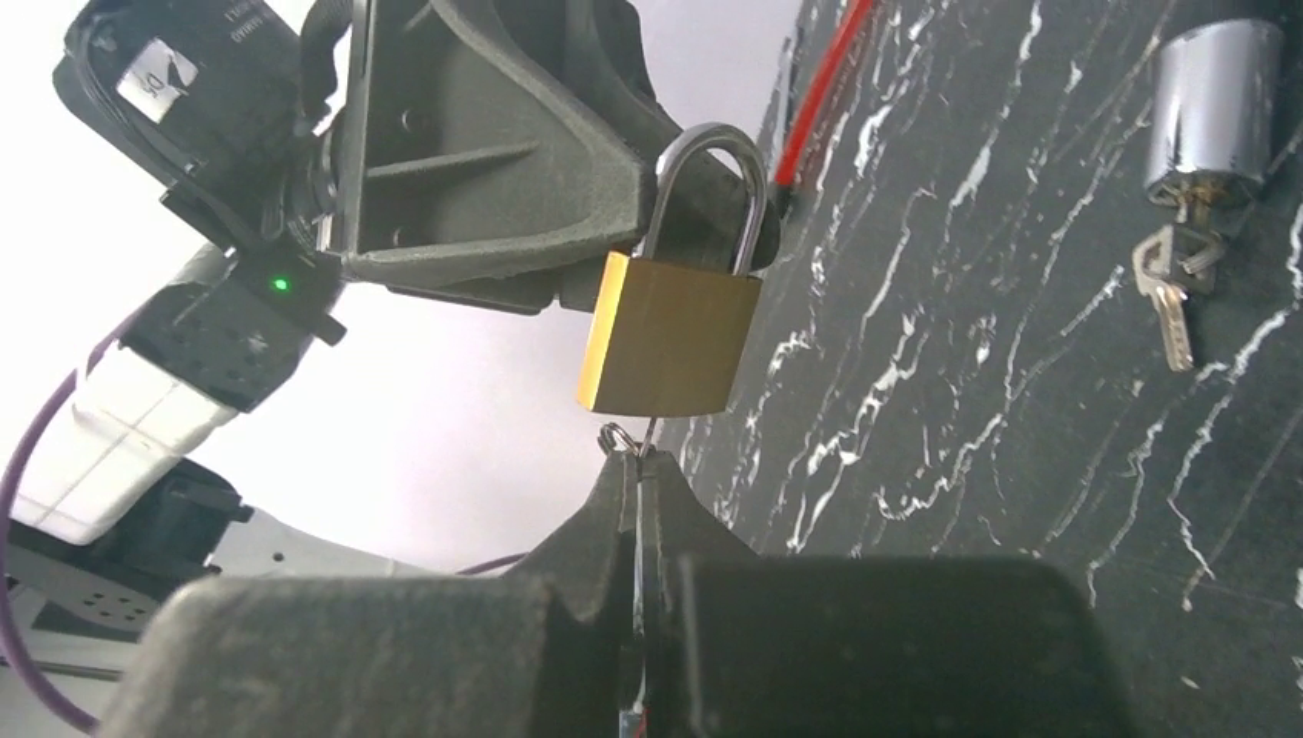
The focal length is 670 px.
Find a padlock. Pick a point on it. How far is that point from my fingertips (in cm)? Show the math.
Where the fingertips would meet: at (644, 461), depth ≈ 14.9 cm
Padlock: at (672, 315), depth ≈ 12.2 cm
Ahead = object depth - fingertip depth = 12.2 - 14.9 = -2.7 cm
Right of the fingertips ≈ 0.5 cm
Down from the fingertips ≈ -3.0 cm
Distance = √(ahead² + right² + down²) = √((-2.7)² + 0.5² + (-3.0)²) = 4.1 cm
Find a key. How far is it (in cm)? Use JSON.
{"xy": [1165, 292], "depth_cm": 18.2}
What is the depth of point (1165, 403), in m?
0.178
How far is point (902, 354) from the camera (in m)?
0.308
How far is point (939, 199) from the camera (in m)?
0.308
